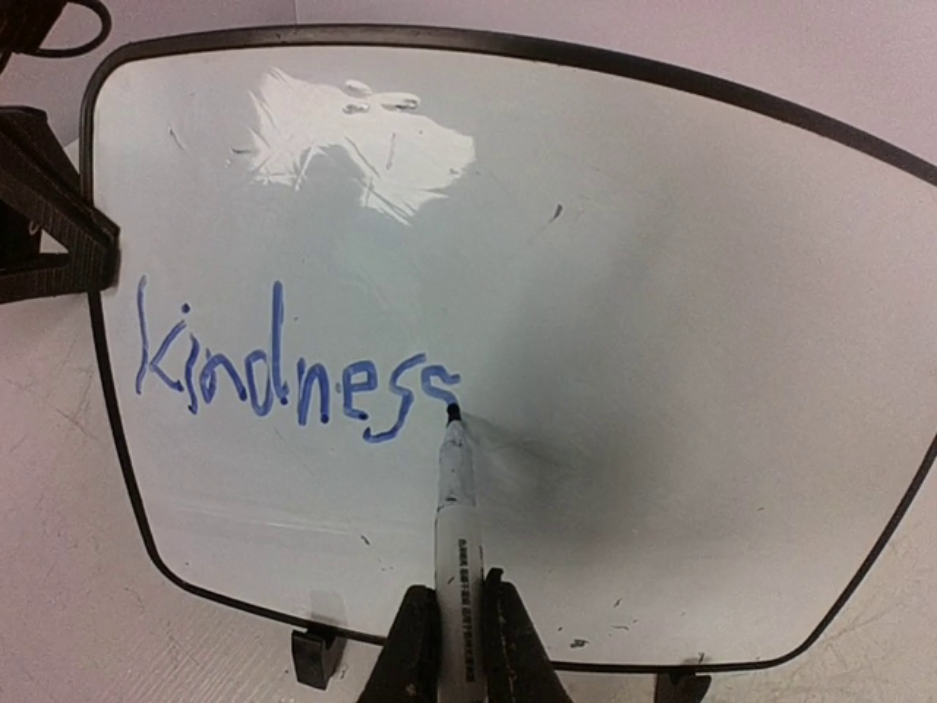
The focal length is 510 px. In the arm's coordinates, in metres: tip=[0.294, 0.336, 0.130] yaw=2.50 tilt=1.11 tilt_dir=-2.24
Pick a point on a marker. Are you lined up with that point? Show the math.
Marker: at (460, 570)
Going straight down, the gripper lands at: (468, 608)
Gap right in the image ~ -0.003 m
Gap up in the image ~ 0.005 m
Image right, in the arm's axes = (cos(yaw), sin(yaw)) = (cos(2.50), sin(2.50)) = (-0.801, 0.598)
Image up, in the arm's axes = (-sin(yaw), cos(yaw)) = (-0.598, -0.801)
Move = gap right * image right + gap up * image up = -0.003 * (-0.801, 0.598) + 0.005 * (-0.598, -0.801) = (-0.001, -0.006) m
Goal = tip + move = (0.294, 0.336) + (-0.001, -0.006) = (0.293, 0.330) m
Distance to move = sqrt((-0.001)**2 + (-0.006)**2) = 0.006 m
Lined up (within 0.02 m)? 0.006 < 0.02, so yes
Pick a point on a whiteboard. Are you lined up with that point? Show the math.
Whiteboard: at (668, 292)
Going straight down, the gripper lands at: (468, 608)
Gap right in the image ~ 0.048 m
Gap up in the image ~ 0.065 m
Image right, in the arm's axes = (cos(yaw), sin(yaw)) = (cos(2.50), sin(2.50)) = (-0.801, 0.598)
Image up, in the arm's axes = (-sin(yaw), cos(yaw)) = (-0.598, -0.801)
Move = gap right * image right + gap up * image up = 0.048 * (-0.801, 0.598) + 0.065 * (-0.598, -0.801) = (-0.077, -0.023) m
Goal = tip + move = (0.294, 0.336) + (-0.077, -0.023) = (0.217, 0.313) m
Distance to move = sqrt((-0.077)**2 + (-0.023)**2) = 0.080 m
Lined up (within 0.02 m)? 0.080 >= 0.02, so no
